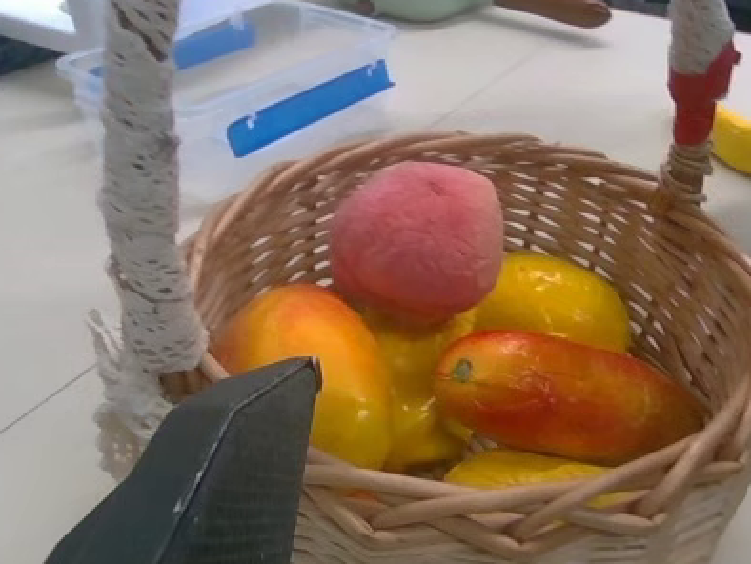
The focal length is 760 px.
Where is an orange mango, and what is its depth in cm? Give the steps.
Location: (536, 393)
Opposite edges: (560, 455), (581, 345)
Span in pixels = √((581 - 560)² + (455 - 345)²) = 112 px
True span ≈ 3.8 cm
Distance from the camera = focal length · true span / span in pixels = 760 · 3.8 / 112 = 25.8 cm
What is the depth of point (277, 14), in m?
0.652
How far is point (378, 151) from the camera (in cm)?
29.5
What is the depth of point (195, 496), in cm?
6.4
